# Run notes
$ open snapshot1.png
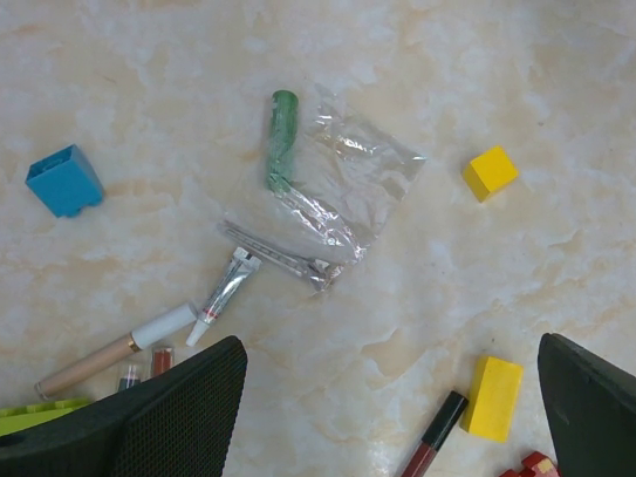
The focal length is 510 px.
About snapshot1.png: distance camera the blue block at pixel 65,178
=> Around 31.4 centimetres.
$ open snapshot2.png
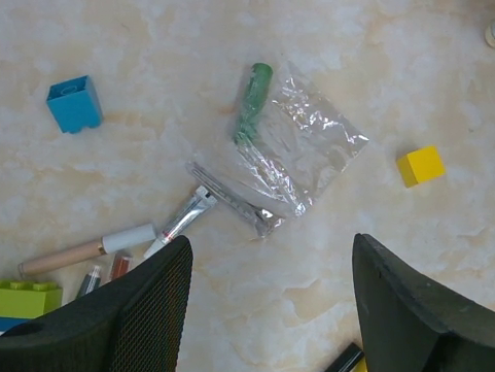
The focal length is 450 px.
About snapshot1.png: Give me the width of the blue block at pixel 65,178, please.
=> Around 3.6 centimetres.
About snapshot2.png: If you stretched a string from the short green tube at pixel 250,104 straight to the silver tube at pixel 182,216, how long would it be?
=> Around 10.5 centimetres.
